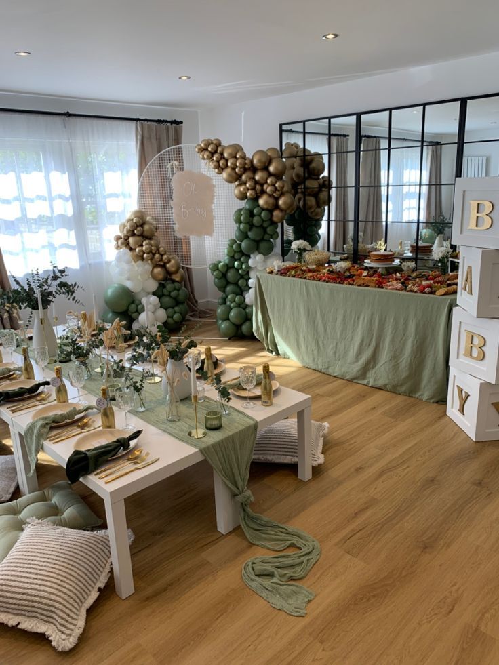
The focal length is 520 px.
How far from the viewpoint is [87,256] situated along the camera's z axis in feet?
18.7

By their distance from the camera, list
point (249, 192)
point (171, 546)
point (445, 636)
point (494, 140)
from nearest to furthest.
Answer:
point (445, 636) < point (171, 546) < point (494, 140) < point (249, 192)

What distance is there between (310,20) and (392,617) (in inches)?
122

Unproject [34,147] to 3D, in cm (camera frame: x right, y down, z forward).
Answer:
(-212, -183, 513)

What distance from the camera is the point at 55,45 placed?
3.38 meters

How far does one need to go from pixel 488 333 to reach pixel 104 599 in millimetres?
2438

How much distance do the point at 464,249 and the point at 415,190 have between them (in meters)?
1.34

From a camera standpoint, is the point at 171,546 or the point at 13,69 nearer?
the point at 171,546

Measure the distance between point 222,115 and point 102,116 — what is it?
1.39m

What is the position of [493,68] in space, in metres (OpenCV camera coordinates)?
(1.83, -1.98, 3.87)

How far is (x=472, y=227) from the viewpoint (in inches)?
120

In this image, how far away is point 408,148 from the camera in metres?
4.34

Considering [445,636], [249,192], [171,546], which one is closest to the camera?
[445,636]

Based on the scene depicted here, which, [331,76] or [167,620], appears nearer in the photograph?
[167,620]

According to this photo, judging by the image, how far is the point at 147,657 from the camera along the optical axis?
177 centimetres

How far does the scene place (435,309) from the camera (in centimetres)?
363

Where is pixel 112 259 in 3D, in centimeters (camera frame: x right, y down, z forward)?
(-157, -84, 597)

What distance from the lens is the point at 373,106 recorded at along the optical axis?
4602 millimetres

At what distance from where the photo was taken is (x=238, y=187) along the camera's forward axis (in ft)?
16.5

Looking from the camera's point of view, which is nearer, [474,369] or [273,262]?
[474,369]

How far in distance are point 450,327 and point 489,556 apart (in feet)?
5.64

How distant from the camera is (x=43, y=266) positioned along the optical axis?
17.7 feet

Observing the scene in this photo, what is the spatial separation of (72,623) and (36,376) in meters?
1.52
